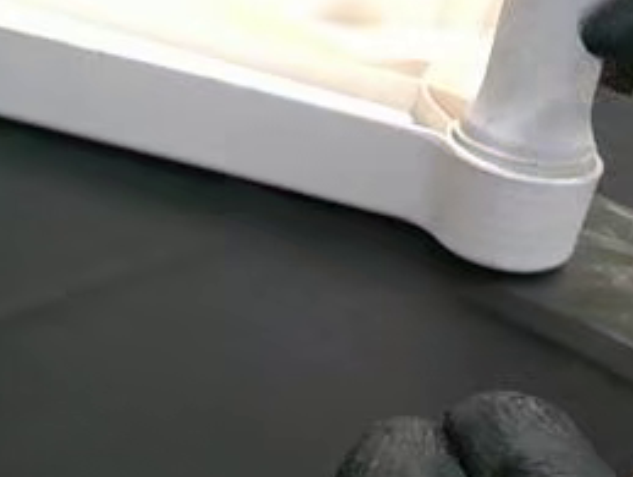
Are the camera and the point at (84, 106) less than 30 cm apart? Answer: No.
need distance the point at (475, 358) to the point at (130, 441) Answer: Roughly 11.5 cm.
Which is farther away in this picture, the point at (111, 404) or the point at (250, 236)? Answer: The point at (250, 236).
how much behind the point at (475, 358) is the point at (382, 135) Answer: Roughly 5.5 cm.
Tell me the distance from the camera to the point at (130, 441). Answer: Roughly 24.2 cm.
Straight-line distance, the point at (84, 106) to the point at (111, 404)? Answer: Roughly 16.2 cm.
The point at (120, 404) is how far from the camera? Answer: Roughly 25.5 cm.
